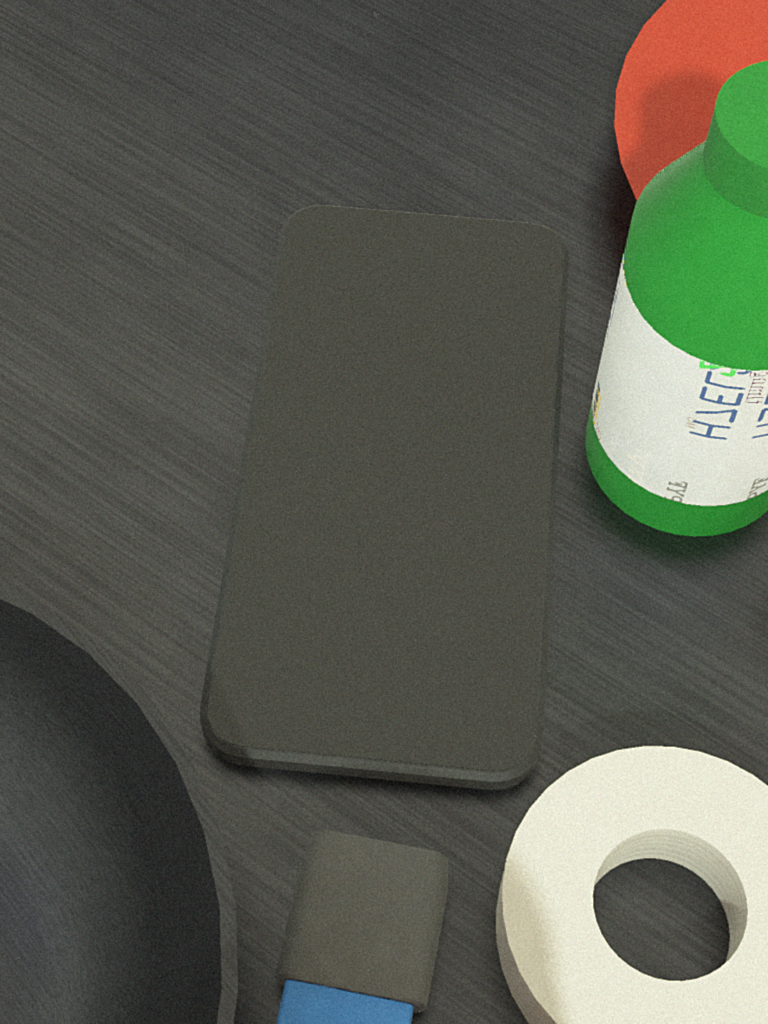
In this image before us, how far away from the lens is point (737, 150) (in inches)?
12.28

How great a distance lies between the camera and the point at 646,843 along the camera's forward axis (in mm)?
355

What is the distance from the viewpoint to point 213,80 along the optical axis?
48.1 centimetres

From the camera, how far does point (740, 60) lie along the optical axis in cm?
47.5

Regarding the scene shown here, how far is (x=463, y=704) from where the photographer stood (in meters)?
0.373

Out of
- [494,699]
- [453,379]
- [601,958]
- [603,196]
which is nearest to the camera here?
[601,958]

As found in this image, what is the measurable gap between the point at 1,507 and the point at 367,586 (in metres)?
0.095

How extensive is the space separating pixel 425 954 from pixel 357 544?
10.0 cm

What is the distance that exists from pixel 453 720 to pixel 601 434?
0.080 metres

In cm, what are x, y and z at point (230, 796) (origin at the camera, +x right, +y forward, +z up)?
(-3.4, 37.0, -6.4)

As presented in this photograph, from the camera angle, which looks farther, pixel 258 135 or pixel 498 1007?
pixel 258 135

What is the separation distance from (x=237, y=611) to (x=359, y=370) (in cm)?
7.4

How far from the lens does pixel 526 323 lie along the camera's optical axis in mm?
428

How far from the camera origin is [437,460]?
0.406m

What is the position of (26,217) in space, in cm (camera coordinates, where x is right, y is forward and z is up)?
(-9.8, 45.4, 8.1)

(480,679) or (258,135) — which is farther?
(258,135)

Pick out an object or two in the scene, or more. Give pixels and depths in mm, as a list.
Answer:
- phone (395, 504): 400 mm

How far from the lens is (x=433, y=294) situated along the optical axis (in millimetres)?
432
